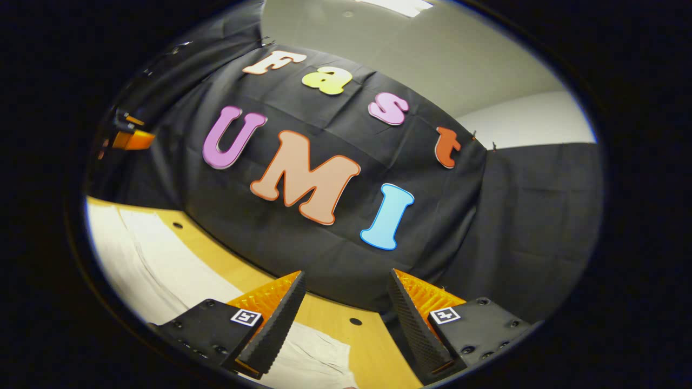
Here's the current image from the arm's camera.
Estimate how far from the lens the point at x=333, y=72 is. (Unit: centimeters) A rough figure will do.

64cm

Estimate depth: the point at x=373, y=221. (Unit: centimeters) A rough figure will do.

70cm

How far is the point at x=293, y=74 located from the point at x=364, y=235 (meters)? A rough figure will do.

0.90m

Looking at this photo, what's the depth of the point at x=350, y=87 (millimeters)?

676mm

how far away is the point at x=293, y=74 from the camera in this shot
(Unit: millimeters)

591mm

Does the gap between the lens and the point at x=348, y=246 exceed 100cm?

no

